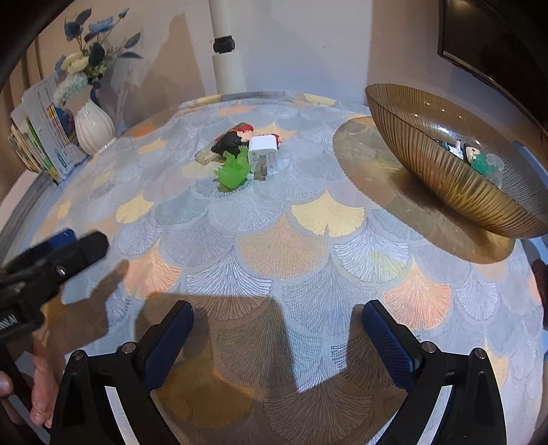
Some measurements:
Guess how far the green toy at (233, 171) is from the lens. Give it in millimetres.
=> 168 millimetres
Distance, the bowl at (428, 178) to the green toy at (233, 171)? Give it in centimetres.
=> 15.6 centimetres
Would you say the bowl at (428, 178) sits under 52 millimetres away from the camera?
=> No
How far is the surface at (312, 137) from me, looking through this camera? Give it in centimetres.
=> 22.4 centimetres
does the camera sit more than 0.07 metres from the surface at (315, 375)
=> Yes
